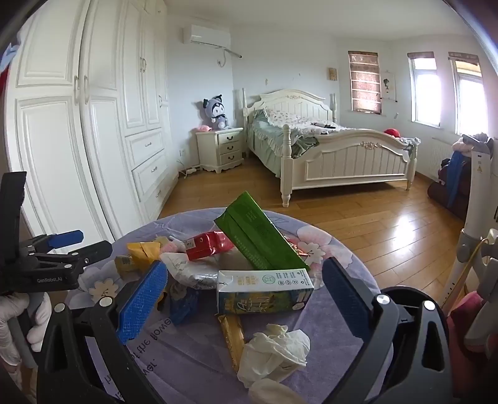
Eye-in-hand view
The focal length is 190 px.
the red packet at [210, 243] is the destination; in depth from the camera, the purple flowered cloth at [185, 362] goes farther
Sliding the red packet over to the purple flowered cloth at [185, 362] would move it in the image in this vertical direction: down.
